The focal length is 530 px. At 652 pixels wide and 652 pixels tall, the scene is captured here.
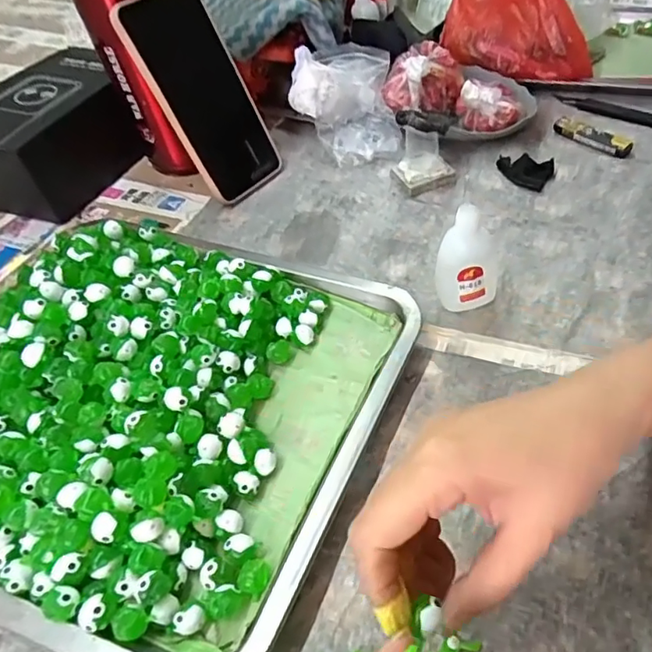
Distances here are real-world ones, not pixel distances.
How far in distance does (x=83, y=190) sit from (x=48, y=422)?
27.3 centimetres

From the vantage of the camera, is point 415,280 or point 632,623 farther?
point 415,280

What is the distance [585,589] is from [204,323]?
279 mm

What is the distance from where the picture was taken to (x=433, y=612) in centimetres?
19.5

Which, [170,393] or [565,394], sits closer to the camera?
[565,394]

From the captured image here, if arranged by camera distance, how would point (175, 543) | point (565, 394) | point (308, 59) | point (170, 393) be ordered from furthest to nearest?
point (308, 59) > point (170, 393) > point (175, 543) > point (565, 394)

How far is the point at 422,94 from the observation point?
520 millimetres

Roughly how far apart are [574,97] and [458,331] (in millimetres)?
346

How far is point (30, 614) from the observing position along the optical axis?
0.28 m

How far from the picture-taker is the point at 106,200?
543mm

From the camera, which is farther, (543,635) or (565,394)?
(543,635)

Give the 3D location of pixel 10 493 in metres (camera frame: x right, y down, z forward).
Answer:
(-0.154, 0.085, 0.306)

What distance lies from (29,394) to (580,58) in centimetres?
57.4

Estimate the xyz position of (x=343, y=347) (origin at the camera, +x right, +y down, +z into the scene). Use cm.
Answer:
(1.6, 1.5, 37.5)

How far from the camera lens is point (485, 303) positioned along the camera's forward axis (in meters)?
0.38

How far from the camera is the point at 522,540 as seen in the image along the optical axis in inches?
7.13

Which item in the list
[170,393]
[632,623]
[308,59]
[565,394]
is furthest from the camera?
[308,59]

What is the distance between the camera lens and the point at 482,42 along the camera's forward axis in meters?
0.54

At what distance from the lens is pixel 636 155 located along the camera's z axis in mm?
461

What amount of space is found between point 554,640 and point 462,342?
0.614 ft

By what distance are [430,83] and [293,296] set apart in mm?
285

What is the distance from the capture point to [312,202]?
0.49 m

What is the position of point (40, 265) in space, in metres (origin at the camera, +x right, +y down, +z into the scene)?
(-0.195, -0.043, 0.424)
